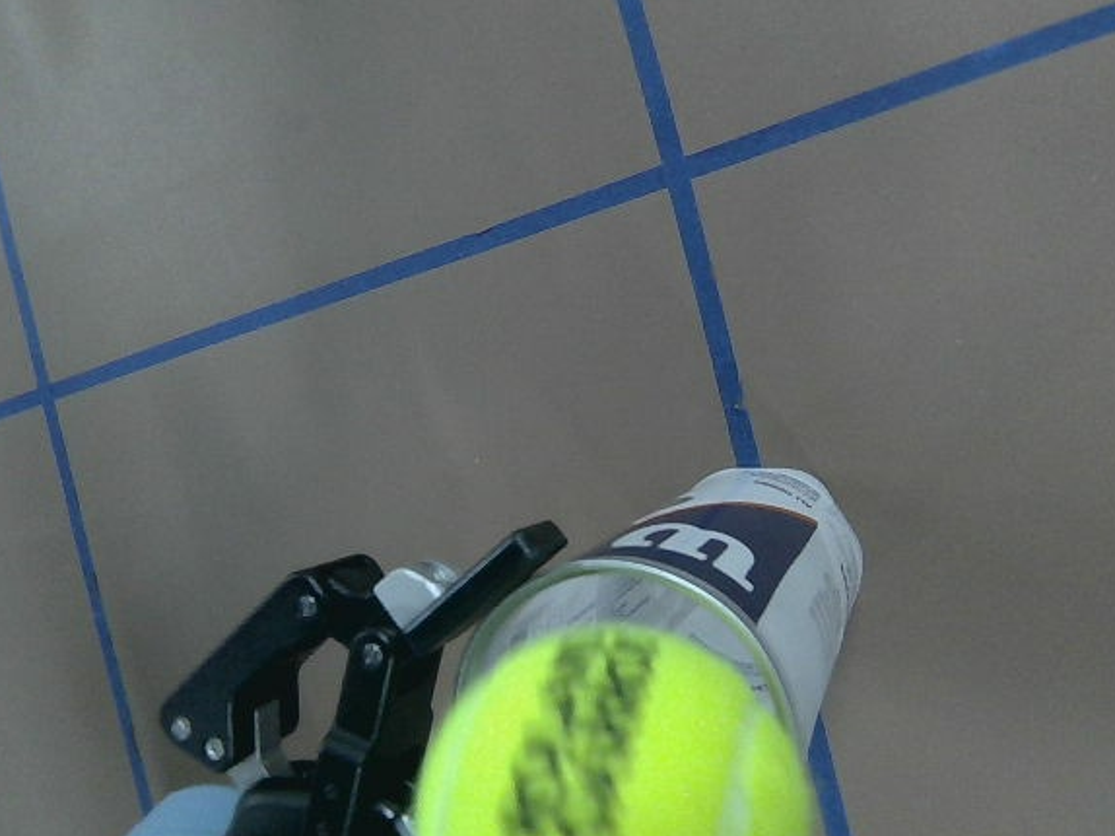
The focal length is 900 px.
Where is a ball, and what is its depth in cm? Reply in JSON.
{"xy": [610, 759], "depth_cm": 11.4}
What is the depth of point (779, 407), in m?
0.370
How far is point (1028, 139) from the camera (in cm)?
32.8
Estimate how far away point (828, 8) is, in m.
0.350
